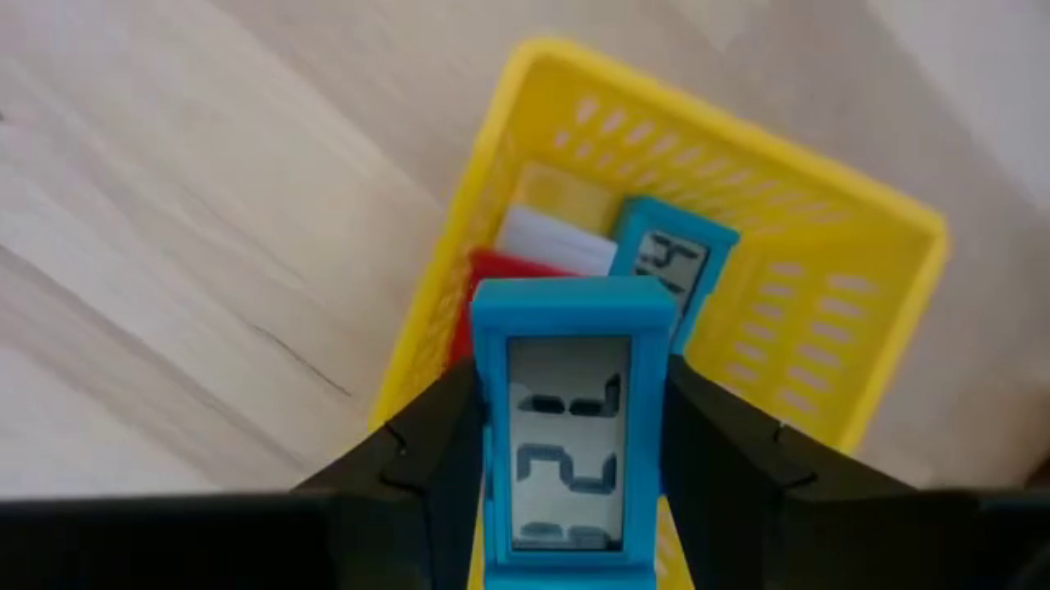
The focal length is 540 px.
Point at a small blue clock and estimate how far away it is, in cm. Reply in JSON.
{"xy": [676, 246], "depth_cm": 16.5}
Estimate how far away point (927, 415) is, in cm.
19.8
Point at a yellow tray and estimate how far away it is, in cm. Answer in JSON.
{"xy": [596, 136], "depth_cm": 13.8}
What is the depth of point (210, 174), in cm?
15.8
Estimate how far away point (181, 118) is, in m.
0.155
